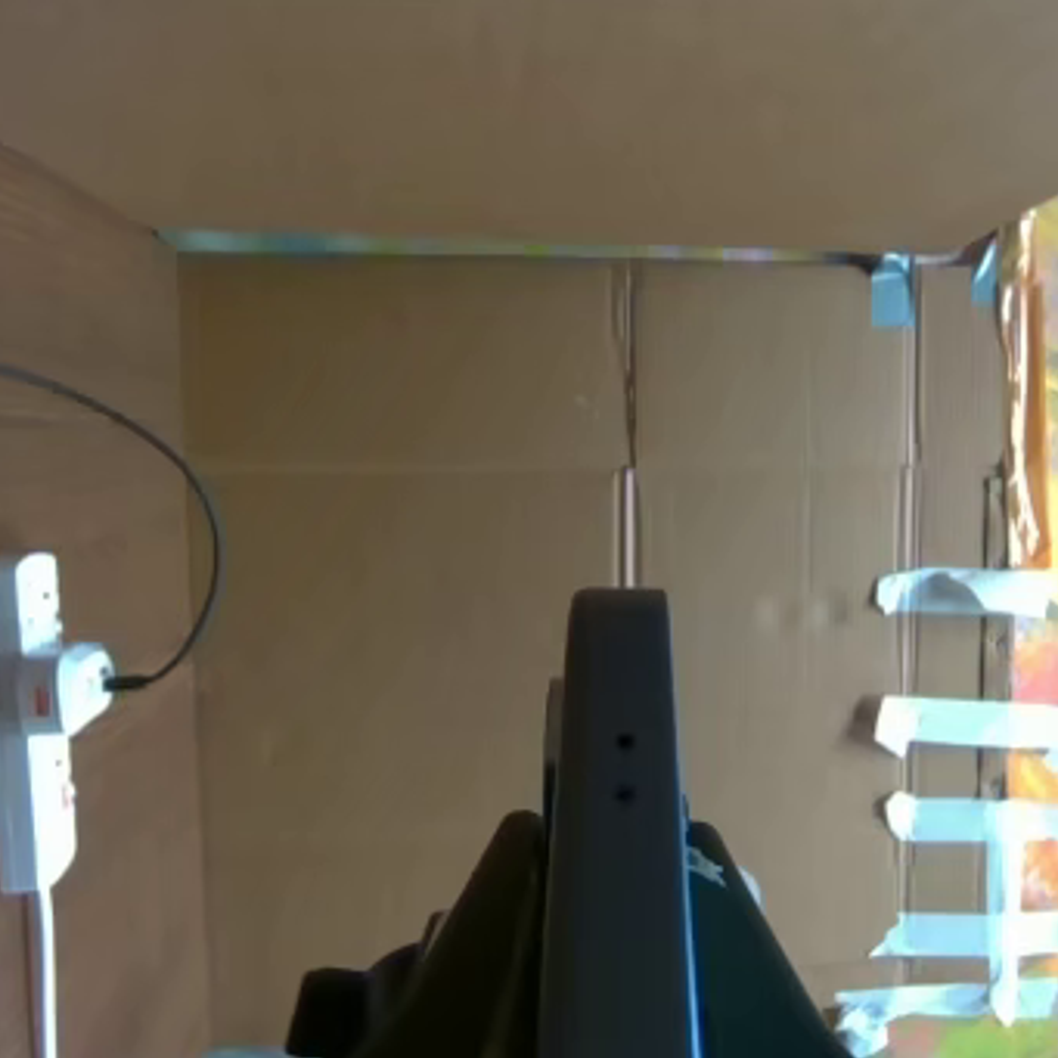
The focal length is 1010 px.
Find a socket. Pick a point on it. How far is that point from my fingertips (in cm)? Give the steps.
Where the fingertips would meet: pixel (616, 865), depth ≈ 9.5 cm
Socket: pixel (23, 761), depth ≈ 60.0 cm
Forward = object depth - fingertip depth = 60.0 - 9.5 = 50.5 cm
Right of the fingertips ≈ -36.1 cm
Down from the fingertips ≈ 11.8 cm
Total distance = sqrt(forward^2 + right^2 + down^2) = sqrt(50.5^2 + (-36.1)^2 + 11.8^2) = 63.2 cm
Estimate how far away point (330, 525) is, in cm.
99.7
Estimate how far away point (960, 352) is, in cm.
105.4
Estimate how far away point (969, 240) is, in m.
0.966
